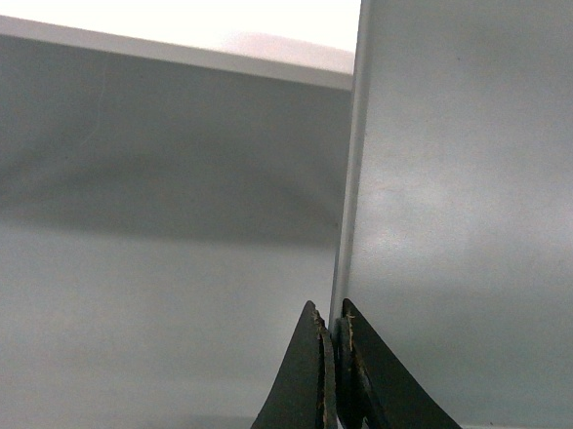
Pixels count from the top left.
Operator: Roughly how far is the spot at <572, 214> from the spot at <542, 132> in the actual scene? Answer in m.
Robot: 0.028 metres
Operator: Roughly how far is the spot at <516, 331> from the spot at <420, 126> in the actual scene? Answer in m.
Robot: 0.068 metres
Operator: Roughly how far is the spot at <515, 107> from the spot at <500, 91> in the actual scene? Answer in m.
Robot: 0.007 metres
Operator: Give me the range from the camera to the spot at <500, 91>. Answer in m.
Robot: 0.122 metres
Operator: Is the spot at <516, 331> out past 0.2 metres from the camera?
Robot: no
